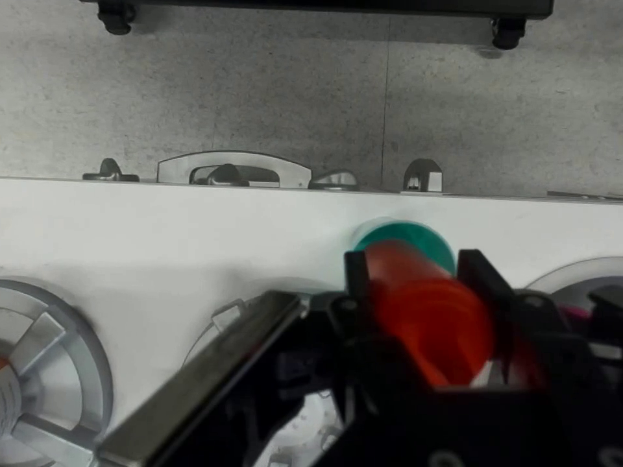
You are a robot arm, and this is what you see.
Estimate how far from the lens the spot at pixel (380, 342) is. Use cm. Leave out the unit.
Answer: 9.9
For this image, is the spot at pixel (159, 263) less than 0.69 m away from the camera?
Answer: yep
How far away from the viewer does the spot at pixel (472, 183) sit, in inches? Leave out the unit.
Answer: 27.8
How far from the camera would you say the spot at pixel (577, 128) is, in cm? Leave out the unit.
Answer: 68.8
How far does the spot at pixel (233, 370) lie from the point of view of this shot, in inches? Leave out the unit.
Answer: 3.8
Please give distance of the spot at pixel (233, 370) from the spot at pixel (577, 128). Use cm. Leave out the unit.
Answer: 74.3
